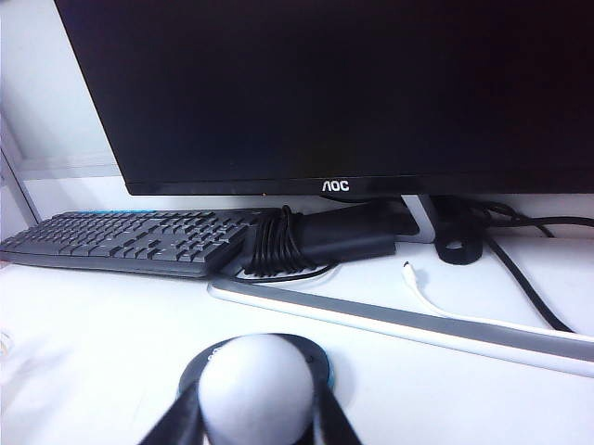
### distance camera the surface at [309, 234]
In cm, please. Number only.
39.2

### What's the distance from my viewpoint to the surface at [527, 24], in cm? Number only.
21.6

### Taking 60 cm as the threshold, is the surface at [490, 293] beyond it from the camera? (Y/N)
N.

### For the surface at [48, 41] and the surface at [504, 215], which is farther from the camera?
surface at [48, 41]

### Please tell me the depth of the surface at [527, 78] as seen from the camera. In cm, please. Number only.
22.7

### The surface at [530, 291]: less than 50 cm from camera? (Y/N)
Y.

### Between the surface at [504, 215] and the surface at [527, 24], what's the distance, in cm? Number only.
18.5

